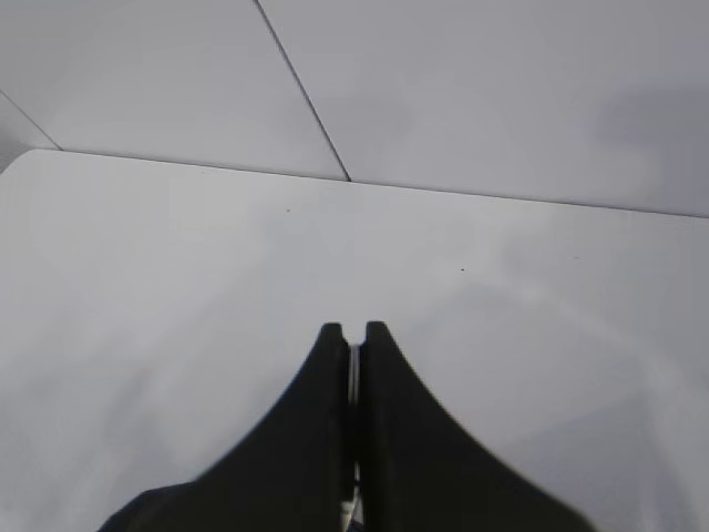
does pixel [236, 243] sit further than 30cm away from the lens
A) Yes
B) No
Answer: A
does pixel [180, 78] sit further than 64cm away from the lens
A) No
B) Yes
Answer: A
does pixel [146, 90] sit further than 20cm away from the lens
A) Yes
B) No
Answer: A
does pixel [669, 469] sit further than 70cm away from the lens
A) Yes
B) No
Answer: B
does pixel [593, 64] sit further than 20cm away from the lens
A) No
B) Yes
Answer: B
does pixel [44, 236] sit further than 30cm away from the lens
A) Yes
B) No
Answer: A
